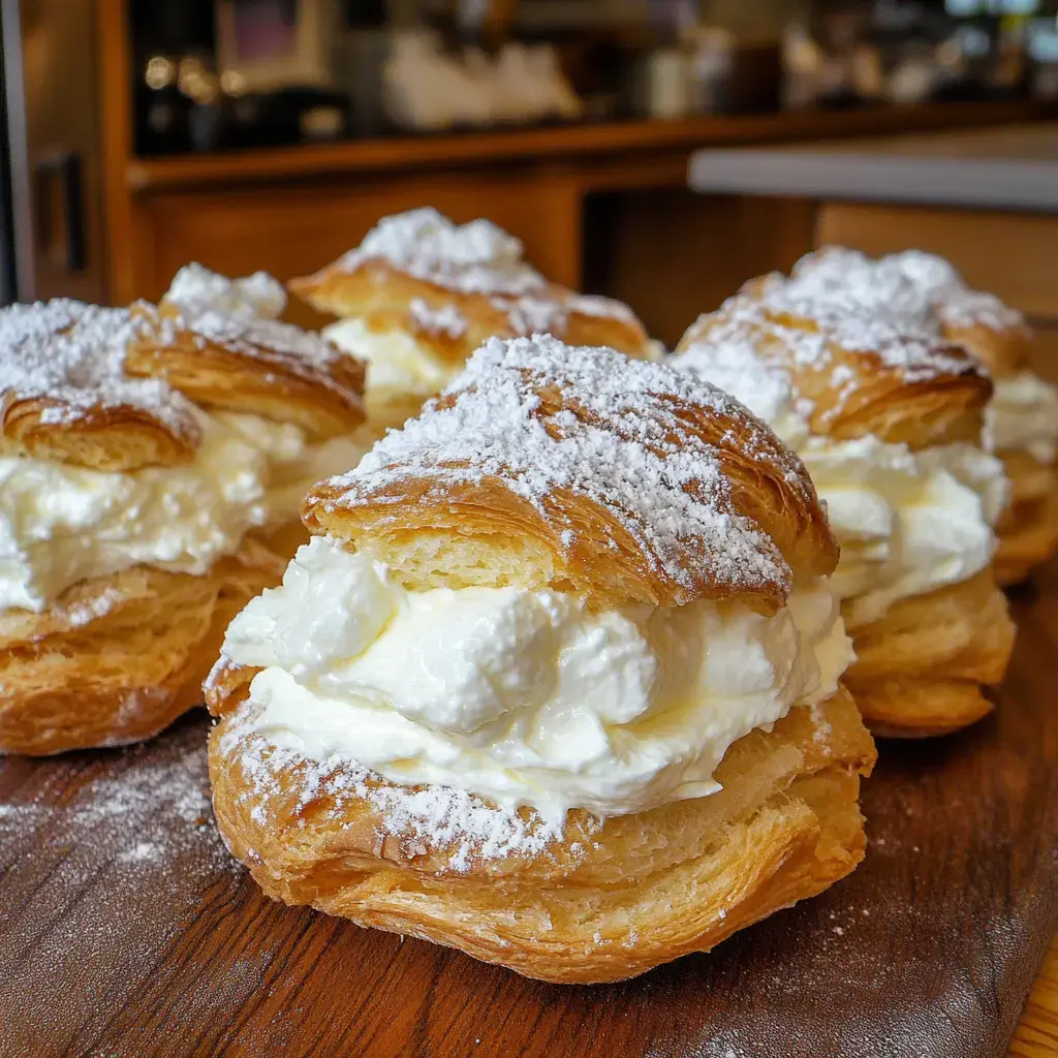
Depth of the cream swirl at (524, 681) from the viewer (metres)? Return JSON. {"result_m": 0.283}
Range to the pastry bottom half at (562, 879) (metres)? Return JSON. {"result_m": 0.288}
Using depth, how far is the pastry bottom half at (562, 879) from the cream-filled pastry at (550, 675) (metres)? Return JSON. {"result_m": 0.029}
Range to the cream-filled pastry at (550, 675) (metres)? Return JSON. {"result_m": 0.286}
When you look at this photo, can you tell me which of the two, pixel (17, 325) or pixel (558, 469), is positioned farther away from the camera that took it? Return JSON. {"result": "pixel (17, 325)"}
